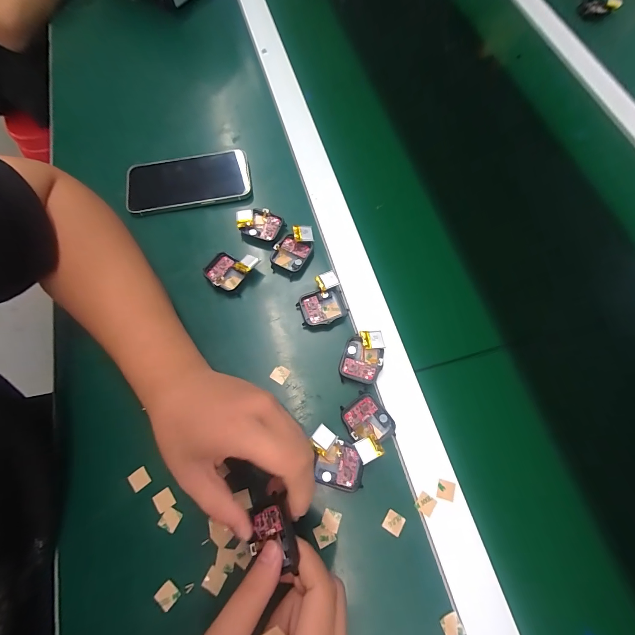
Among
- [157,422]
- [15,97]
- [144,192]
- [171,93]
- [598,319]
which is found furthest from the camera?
[15,97]

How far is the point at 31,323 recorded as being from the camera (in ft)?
1.006

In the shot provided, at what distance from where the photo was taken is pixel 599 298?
639 mm

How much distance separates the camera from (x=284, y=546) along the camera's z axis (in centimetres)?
20.9

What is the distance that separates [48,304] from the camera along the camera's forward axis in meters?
0.309

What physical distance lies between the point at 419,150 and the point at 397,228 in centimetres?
19.8

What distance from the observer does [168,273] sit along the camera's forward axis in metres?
0.350

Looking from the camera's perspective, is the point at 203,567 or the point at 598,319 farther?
the point at 598,319

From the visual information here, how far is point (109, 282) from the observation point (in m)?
0.279

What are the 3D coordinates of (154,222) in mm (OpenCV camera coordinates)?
(-196, -114, 385)

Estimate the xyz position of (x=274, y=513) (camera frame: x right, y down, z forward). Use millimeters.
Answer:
(-30, 135, 222)

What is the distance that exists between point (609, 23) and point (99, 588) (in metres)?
0.973

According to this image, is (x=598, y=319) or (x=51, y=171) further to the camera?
(x=598, y=319)

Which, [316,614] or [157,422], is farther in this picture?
[157,422]

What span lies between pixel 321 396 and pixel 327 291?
106mm

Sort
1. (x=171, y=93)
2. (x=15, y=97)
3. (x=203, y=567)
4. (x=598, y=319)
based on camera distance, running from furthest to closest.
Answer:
(x=15, y=97)
(x=598, y=319)
(x=171, y=93)
(x=203, y=567)

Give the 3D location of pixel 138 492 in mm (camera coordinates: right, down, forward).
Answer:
(-155, 152, 279)

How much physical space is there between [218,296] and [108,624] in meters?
0.282

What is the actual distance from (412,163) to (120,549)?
793 millimetres

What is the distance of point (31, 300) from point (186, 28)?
1.740 ft

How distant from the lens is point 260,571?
201 millimetres

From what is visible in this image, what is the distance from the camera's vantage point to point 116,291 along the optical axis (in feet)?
0.907

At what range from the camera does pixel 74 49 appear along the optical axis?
54.5 centimetres
